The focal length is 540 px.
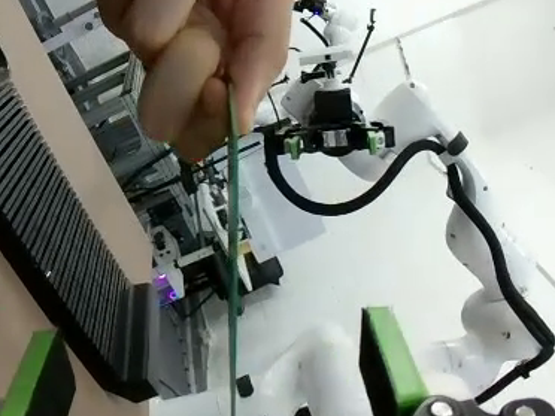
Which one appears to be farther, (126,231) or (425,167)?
(425,167)

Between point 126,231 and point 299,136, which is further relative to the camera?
point 126,231

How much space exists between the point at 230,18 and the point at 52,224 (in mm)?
378

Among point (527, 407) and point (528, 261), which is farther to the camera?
point (528, 261)

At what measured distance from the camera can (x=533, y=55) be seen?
4.688 metres

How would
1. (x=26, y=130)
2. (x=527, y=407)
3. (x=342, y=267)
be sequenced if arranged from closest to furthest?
(x=527, y=407) → (x=26, y=130) → (x=342, y=267)

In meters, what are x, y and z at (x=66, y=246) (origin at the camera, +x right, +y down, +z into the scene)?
(-0.213, 0.041, 0.518)

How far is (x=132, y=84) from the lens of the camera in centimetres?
228.5

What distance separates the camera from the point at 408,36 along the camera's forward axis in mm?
4405

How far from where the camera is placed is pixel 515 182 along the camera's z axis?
430.8cm

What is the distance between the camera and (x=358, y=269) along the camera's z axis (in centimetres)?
428.7

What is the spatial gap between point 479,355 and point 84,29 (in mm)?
1857

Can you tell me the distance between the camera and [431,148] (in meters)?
0.838

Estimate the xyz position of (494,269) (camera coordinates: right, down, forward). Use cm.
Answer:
(34.3, 9.8, 80.4)

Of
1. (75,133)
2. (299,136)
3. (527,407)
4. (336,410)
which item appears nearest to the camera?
(527,407)

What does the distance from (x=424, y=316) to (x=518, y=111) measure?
2.525m

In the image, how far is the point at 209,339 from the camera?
12.770ft

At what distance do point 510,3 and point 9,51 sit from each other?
4826 mm

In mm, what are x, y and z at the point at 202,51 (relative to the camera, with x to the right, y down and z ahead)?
(-27, -57, 189)

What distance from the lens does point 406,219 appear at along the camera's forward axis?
4550 millimetres

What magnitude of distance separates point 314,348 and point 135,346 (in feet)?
1.298

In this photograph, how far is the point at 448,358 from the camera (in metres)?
0.864

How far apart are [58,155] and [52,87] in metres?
0.142
